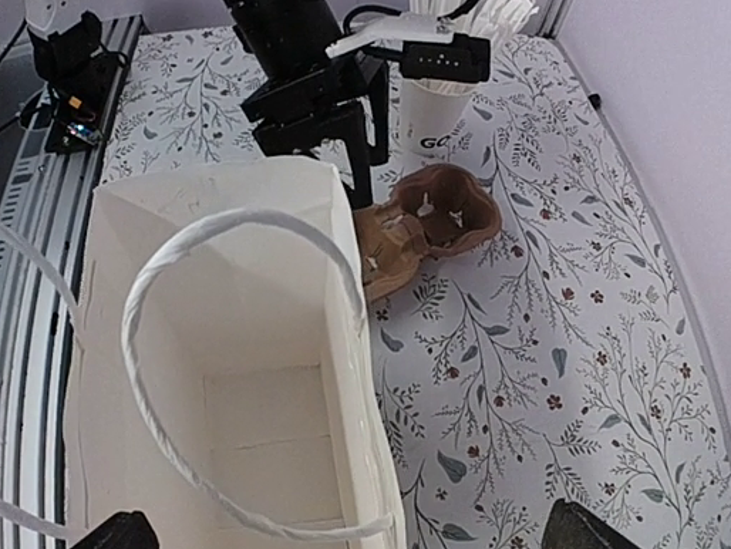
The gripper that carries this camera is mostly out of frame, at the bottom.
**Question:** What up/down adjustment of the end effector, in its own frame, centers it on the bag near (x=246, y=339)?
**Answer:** The gripper should go 11.0 cm down.

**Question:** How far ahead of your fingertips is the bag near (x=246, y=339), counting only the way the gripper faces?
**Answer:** It's 27.0 cm.

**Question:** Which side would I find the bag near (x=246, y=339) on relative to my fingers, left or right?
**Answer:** Hmm, left.

